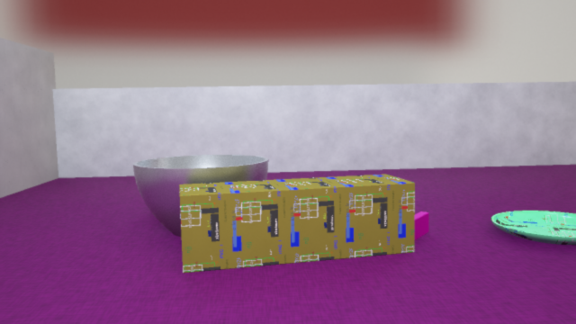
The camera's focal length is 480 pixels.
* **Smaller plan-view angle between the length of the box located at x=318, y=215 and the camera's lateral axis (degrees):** 13
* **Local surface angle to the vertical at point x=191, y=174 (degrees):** 3
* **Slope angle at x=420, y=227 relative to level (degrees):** 90
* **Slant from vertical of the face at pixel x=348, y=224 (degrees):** 0
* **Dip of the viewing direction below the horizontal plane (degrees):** 6
